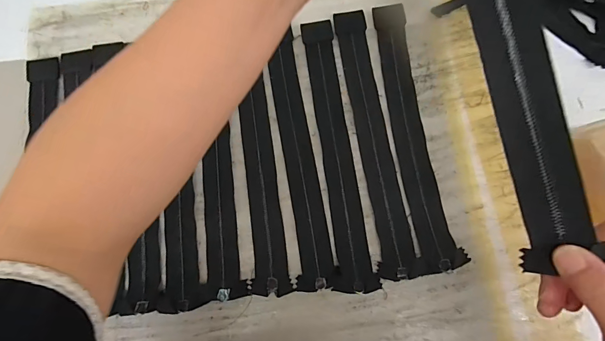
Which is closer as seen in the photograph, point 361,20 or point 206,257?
point 206,257

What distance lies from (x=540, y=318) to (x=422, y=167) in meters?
0.17

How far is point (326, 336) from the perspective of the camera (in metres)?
0.31

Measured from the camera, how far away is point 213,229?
1.131ft

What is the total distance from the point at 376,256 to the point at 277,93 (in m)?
0.20

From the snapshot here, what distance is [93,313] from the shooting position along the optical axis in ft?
0.61

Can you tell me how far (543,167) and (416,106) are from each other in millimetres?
187

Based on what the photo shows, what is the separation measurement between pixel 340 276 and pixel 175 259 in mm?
160

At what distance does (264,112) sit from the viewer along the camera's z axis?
37.6 cm

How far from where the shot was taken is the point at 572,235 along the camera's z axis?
194 mm

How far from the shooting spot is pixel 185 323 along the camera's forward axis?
1.053 feet

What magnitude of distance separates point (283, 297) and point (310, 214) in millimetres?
82

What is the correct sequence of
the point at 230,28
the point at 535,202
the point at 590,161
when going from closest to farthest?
1. the point at 230,28
2. the point at 535,202
3. the point at 590,161

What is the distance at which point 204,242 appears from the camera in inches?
13.41

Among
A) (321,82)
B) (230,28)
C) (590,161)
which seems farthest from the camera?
(321,82)

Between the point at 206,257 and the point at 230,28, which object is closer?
the point at 230,28

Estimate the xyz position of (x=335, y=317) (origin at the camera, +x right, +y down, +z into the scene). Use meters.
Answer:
(0.030, 0.134, 0.315)

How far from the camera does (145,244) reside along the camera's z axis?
0.34m

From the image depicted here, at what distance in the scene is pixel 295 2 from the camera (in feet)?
0.64

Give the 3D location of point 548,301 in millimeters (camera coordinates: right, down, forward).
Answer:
(149, 79, 209)

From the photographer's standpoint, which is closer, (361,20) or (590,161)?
(590,161)

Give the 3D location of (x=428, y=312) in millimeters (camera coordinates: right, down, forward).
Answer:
(115, 129, 314)

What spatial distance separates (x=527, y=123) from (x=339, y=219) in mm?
188
